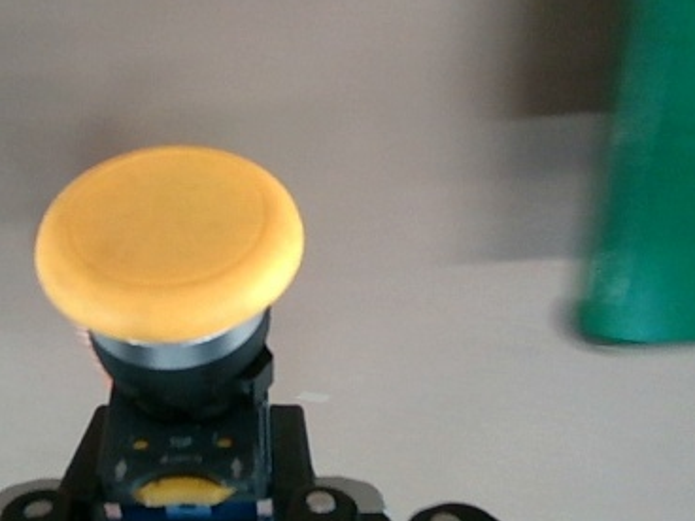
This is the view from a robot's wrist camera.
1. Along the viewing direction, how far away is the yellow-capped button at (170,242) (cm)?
around 11.2 cm
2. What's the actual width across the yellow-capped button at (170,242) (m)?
around 0.041 m
